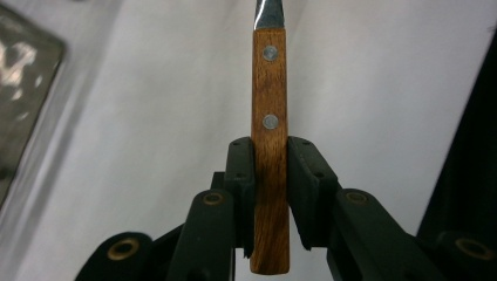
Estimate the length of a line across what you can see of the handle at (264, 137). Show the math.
Real size ≈ 1.2 cm
Endpoints: (251, 137), (287, 137)
Apparent size = 287 - 251 = 36 px
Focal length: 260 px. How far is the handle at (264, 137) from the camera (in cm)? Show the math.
Distance from the camera = focal length × real size / apparent size = 260 × 1.2 / 36 = 8.7 cm
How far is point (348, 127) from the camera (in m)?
0.144
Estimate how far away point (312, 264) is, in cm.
14.0
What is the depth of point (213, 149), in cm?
15.0
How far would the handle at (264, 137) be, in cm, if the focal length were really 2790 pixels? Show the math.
Distance from the camera = focal length × real size / apparent size = 2790 × 1.2 / 36 = 93.0 cm
